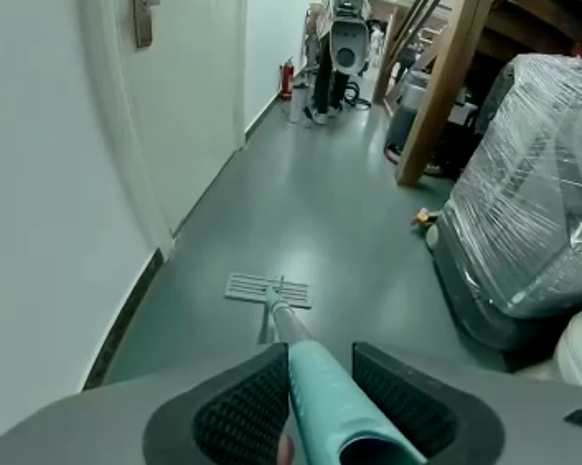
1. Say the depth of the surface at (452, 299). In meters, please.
1.12
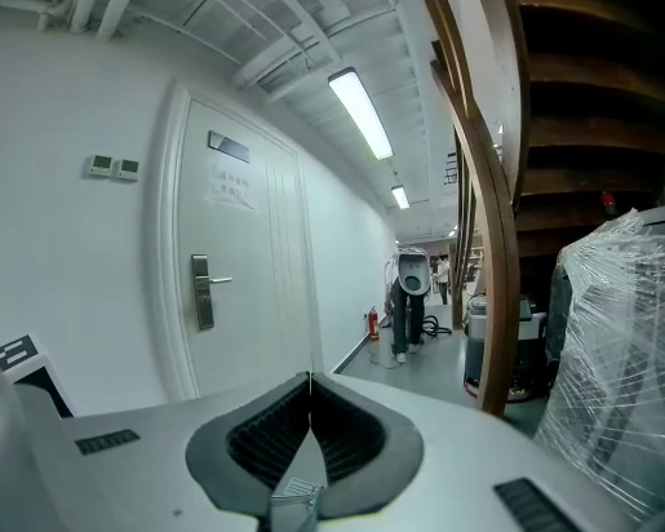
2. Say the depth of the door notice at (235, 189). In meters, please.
1.13
